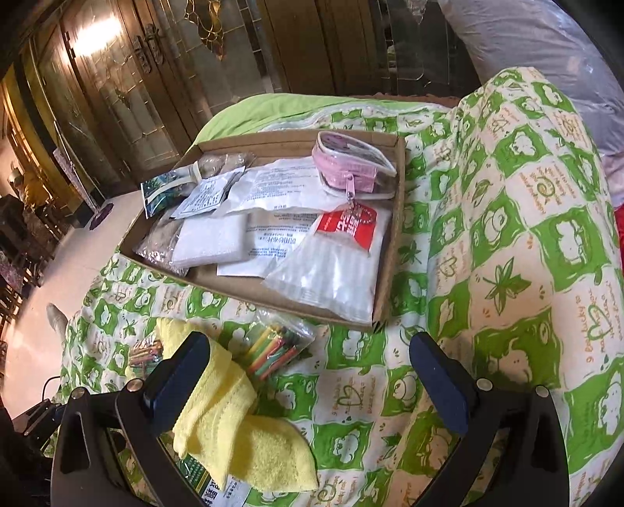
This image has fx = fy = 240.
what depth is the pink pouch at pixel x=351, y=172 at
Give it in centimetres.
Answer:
16.7
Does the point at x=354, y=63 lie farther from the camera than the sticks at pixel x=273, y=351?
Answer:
Yes
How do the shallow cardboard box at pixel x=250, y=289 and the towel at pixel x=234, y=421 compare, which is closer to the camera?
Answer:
towel
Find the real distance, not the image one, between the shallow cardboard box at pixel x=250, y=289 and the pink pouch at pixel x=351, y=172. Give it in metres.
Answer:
0.123
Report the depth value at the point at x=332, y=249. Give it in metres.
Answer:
0.158
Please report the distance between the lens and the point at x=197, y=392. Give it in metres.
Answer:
0.119
